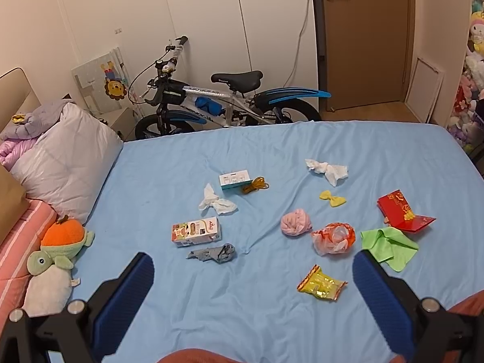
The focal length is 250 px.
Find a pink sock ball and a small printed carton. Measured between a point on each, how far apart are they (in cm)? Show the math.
Pink sock ball: at (295, 223), depth ~ 55.8 cm
Small printed carton: at (195, 232), depth ~ 58.2 cm
Gap in the image plane ~ 23.6 cm
Depth gap = 58.2 - 55.8 = 2.4 cm
Total distance = sqrt(gap in the image plane**2 + depth gap**2) = sqrt(23.6**2 + 2.4**2) = 23.7 cm
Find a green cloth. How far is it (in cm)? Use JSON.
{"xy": [389, 248], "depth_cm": 48.8}
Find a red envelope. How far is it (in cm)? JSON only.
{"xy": [403, 214], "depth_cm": 55.2}
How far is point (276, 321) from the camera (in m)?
0.436
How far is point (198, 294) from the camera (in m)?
0.496
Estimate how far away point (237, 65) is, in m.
1.331
